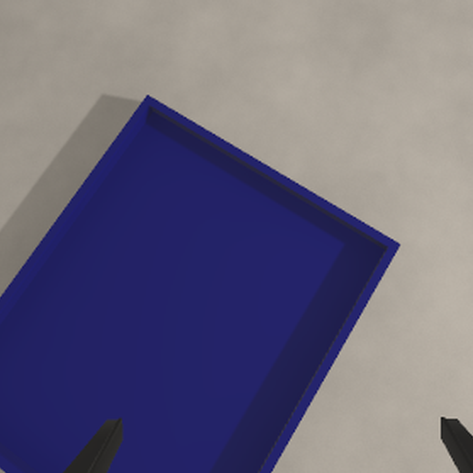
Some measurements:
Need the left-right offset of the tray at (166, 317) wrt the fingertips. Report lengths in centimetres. Close to 6.1 cm left.
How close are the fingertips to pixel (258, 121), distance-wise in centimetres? Pixel (258, 121) is 22.7 cm away.
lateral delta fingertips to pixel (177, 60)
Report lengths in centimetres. For pixel (177, 60): 6.3 cm left.
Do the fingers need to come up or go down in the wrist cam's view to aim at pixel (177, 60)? Direction: up.
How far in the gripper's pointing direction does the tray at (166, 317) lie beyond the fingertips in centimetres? 17.2 cm forward.
